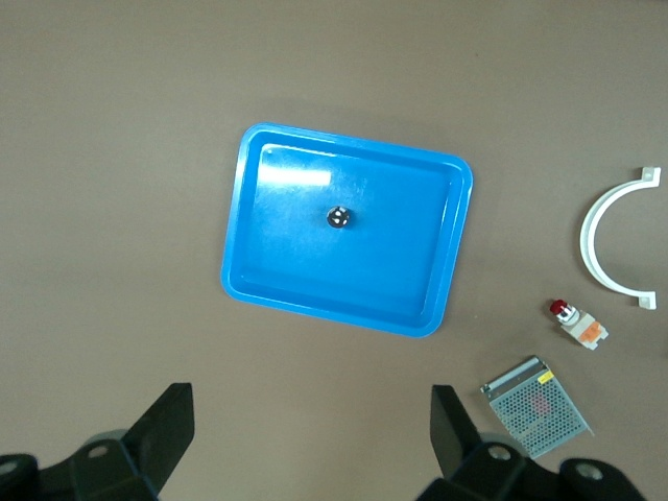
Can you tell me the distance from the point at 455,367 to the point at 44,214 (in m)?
0.700

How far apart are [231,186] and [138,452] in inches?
21.33

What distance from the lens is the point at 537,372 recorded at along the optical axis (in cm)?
58.0

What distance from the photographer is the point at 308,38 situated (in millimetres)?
585

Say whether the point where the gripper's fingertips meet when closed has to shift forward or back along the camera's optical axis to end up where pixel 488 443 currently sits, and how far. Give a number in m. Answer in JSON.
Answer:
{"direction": "back", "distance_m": 0.053}

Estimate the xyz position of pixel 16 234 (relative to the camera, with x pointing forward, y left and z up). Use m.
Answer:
(0.657, 0.527, 0.034)

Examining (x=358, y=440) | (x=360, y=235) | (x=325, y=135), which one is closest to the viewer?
(x=325, y=135)

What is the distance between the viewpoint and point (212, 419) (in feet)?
2.190

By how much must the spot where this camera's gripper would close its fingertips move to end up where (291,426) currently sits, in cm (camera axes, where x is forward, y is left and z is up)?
(49.3, 6.4, -21.7)

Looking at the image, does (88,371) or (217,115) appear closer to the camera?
(217,115)

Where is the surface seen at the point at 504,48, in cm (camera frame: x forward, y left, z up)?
(56.5, -23.5, 29.1)

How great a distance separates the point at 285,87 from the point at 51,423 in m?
0.688

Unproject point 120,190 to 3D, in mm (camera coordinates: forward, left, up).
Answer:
(634, 342, 102)

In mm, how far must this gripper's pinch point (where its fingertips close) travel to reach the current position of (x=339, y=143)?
462

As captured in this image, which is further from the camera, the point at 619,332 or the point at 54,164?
the point at 54,164

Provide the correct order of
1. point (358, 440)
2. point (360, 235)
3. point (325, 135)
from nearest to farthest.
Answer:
point (325, 135) → point (360, 235) → point (358, 440)

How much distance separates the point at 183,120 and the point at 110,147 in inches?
4.99

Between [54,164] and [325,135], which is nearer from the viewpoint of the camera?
[325,135]

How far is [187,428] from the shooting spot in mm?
147

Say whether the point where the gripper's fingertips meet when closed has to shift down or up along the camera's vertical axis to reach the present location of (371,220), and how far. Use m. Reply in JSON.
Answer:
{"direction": "up", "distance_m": 0.114}

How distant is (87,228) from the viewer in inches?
25.44

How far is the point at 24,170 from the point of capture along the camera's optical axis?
643 millimetres

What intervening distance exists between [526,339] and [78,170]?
74.5cm

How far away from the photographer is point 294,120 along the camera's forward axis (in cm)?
60.0

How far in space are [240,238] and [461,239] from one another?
0.333 meters

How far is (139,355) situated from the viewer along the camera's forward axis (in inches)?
26.18

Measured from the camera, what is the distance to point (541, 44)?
56.0cm
